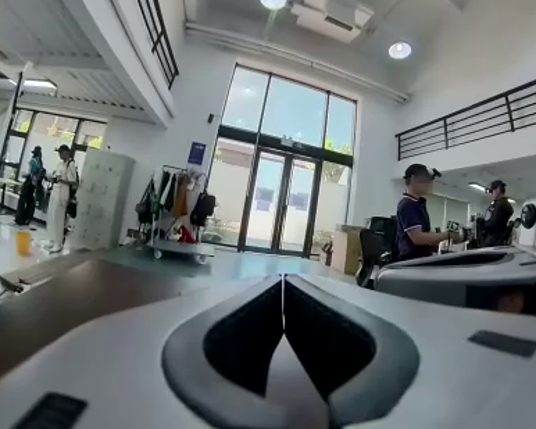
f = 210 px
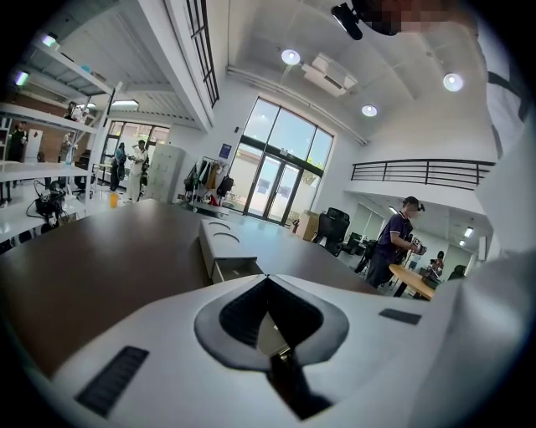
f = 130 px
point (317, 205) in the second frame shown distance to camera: 5.05 meters
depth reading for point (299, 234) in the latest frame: 4.50 meters
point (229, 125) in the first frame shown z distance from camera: 4.58 meters
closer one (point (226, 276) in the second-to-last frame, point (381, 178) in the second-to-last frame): point (226, 276) in the second-to-last frame
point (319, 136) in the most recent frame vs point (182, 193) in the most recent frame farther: point (319, 136) in the most recent frame
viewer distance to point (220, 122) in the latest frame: 3.52 meters
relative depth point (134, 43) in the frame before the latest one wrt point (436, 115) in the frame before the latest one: -2.17 meters
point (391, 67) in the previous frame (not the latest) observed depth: 4.80 meters
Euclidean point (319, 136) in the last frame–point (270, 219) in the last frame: 4.12 meters
